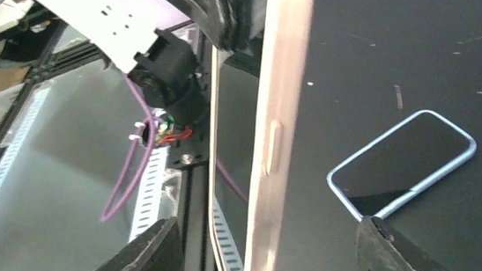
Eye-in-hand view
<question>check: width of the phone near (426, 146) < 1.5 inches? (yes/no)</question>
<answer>No.</answer>
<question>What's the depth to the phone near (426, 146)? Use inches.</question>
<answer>15.0 inches.</answer>
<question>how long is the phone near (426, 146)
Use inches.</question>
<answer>6.1 inches.</answer>
